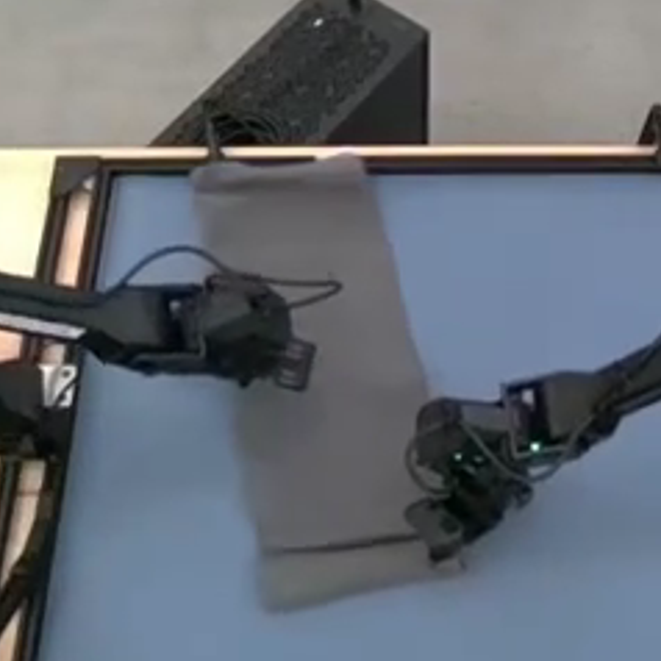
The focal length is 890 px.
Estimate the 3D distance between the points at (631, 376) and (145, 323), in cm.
44.3
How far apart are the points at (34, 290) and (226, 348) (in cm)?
18.7
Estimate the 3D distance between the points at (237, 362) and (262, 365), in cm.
4.3
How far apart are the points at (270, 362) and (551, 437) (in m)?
0.339
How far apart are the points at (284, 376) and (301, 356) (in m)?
0.029
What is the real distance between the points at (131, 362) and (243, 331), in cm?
10.6
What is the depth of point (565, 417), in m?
0.815
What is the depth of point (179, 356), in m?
0.830
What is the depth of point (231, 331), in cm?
85.7
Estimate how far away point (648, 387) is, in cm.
75.4
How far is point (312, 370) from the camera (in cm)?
96.7
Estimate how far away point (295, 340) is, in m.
0.962
